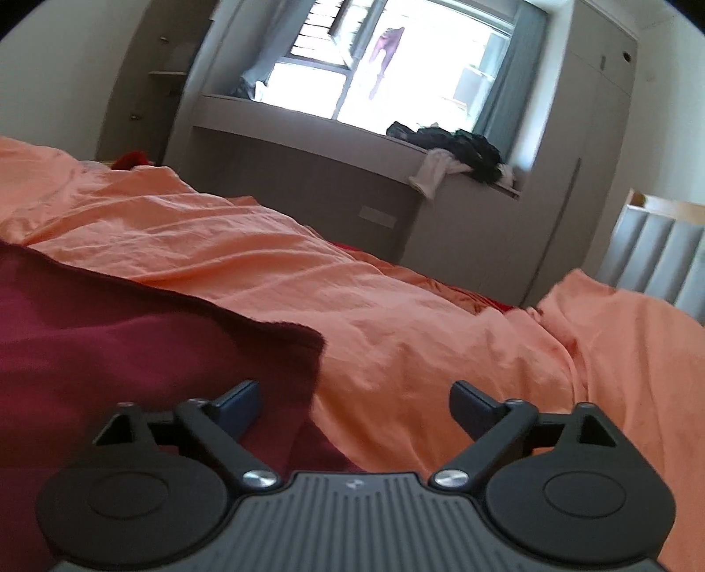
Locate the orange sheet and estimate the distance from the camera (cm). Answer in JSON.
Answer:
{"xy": [440, 334], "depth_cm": 25.9}

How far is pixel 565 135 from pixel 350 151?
1140 mm

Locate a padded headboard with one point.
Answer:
[656,260]

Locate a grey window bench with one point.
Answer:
[308,175]

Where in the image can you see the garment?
(131, 343)

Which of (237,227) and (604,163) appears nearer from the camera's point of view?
(237,227)

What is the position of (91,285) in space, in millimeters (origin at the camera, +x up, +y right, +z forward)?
(14, -169, 155)

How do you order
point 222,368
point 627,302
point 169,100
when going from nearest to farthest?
1. point 222,368
2. point 627,302
3. point 169,100

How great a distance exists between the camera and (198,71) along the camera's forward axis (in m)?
1.179

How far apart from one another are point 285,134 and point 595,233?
1.717 metres

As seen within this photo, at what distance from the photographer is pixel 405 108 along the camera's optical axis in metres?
2.052

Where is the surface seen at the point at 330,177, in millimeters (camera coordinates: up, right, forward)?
(816, -181, 1938)

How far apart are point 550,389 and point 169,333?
26.4 cm

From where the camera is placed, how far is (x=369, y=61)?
6.480ft

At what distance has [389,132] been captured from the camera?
150.5cm

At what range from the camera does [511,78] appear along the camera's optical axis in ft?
5.058

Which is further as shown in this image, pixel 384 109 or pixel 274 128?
pixel 384 109

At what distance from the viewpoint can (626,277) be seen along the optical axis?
34.21 inches

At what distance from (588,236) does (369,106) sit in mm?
1708

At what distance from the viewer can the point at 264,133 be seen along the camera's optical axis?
55.62 inches

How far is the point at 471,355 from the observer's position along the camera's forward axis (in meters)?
0.232
